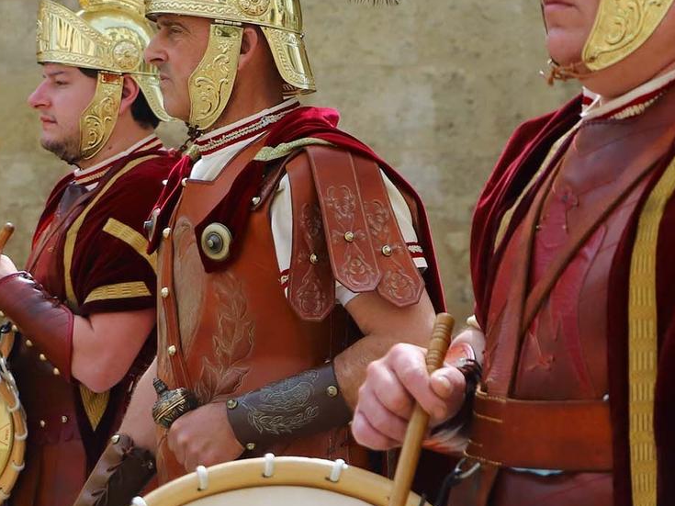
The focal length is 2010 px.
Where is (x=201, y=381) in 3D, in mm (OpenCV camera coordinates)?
(-247, 234, 3664)

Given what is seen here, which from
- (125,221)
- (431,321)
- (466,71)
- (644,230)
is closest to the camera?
(644,230)

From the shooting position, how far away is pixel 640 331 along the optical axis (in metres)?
2.16

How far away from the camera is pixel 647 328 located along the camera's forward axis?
2.15 meters

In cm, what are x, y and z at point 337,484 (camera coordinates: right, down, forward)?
(0, 27, 232)

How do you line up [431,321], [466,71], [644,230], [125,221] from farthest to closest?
[466,71] > [125,221] > [431,321] > [644,230]

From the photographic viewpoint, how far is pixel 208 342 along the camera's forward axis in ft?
12.0

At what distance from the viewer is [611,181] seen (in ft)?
7.67

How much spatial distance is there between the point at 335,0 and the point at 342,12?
0.07 m

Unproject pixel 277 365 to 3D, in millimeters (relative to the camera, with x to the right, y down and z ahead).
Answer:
(-107, 203, 3609)

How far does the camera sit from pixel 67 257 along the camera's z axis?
4.37 meters

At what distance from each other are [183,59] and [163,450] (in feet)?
2.44

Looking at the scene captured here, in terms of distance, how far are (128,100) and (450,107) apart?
514cm

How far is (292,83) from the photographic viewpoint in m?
3.87

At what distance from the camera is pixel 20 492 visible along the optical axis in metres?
4.35

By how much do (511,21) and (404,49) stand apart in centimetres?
54

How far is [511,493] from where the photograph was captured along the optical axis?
7.76 feet

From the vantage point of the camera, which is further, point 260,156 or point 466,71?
point 466,71

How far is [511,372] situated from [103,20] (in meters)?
2.70

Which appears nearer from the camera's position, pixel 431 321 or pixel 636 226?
pixel 636 226

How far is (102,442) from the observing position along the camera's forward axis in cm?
433

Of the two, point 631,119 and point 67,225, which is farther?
point 67,225

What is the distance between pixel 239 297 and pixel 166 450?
31 centimetres
